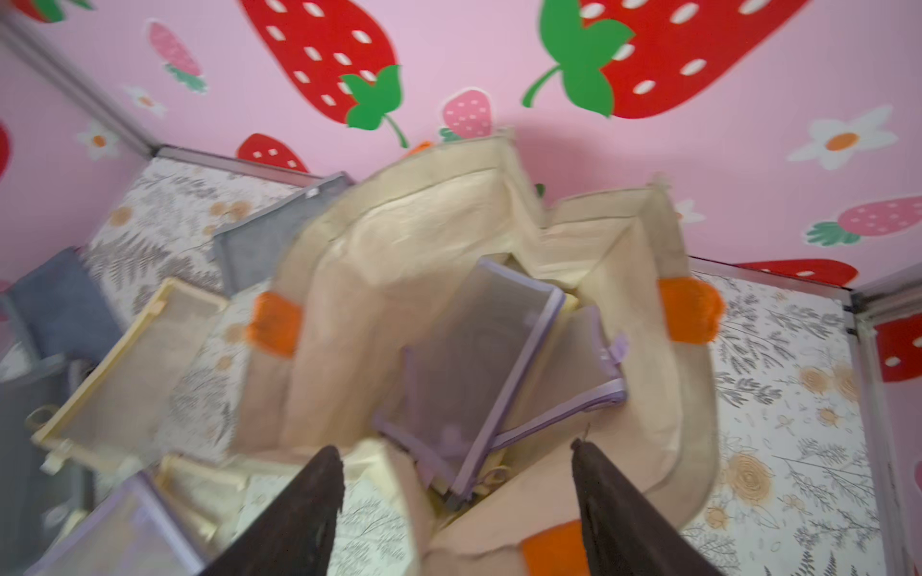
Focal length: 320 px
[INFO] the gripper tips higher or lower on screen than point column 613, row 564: Higher.
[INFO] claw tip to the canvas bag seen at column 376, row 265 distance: 25.1 cm.
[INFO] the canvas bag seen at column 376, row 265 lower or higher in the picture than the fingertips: Higher.
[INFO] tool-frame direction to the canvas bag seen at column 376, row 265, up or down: Down.
